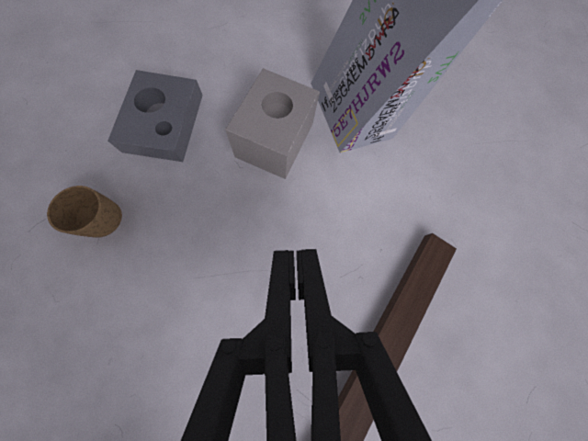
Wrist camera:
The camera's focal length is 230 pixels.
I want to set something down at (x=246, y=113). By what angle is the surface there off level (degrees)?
0 degrees
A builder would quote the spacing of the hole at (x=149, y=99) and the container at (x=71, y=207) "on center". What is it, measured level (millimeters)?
105 mm
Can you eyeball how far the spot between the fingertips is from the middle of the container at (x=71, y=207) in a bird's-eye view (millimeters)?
158 mm
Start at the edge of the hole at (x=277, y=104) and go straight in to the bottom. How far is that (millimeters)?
11 mm
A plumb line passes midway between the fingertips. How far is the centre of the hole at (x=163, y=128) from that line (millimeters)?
154 mm
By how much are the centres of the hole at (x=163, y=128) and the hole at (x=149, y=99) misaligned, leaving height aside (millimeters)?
31 mm
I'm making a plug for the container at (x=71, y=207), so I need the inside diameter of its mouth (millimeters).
32 mm
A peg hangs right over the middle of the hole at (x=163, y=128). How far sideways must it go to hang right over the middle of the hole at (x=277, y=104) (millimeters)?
94 mm
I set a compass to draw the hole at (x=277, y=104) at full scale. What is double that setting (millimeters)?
24 mm
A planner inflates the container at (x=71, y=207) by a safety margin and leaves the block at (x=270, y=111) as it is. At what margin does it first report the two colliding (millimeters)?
101 mm
